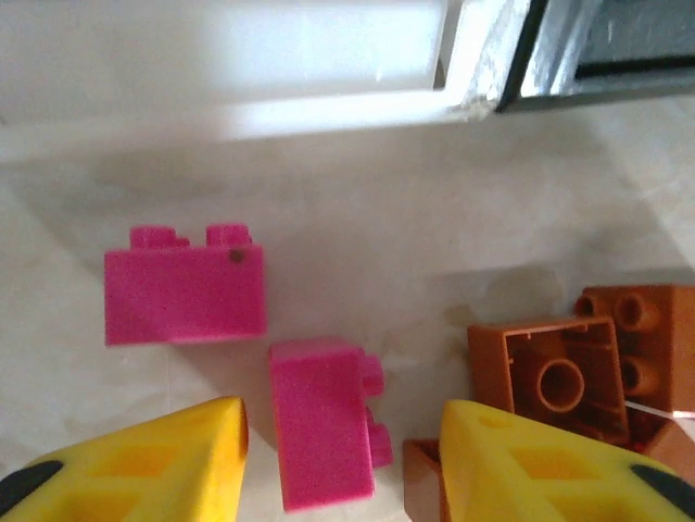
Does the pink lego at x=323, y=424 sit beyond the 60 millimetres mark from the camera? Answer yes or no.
yes
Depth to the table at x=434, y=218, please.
around 129 millimetres
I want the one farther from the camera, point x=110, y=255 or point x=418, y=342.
point x=418, y=342
